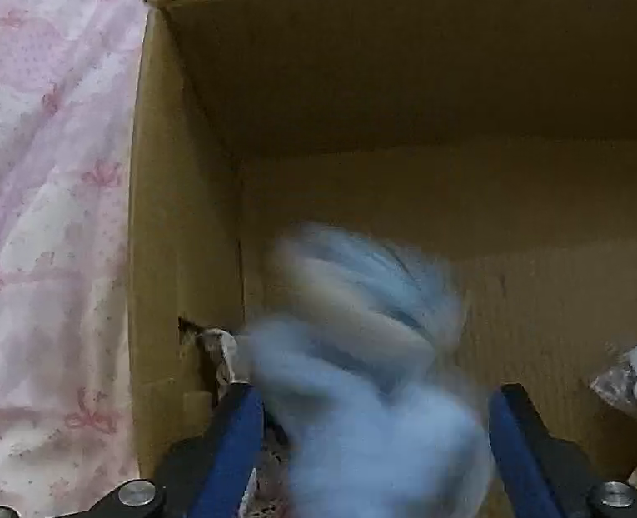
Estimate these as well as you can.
* **the spot at pixel (425, 230) z distance from camera (millimetres):** 208
* **the spot at pixel (113, 181) z distance from camera (millimetres):** 268
* **the spot at pixel (375, 424) z distance from camera (millimetres):** 115
* **the spot at pixel (471, 386) z distance from camera (millimetres):** 191
* **the spot at pixel (497, 514) z distance from camera (millimetres):** 173
